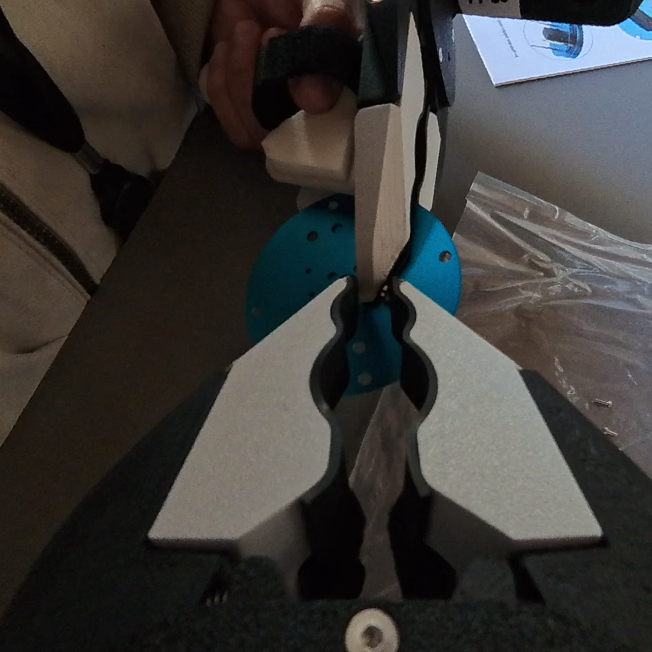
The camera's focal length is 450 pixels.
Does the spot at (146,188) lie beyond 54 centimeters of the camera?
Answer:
no
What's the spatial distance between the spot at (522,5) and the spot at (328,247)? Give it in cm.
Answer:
about 14.5 centimeters
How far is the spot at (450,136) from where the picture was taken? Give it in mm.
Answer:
about 260 millimeters
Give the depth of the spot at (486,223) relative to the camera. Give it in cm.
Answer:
about 23.7 centimeters
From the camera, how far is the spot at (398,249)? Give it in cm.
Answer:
about 15.2 centimeters
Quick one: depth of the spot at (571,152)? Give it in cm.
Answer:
about 25.2 centimeters
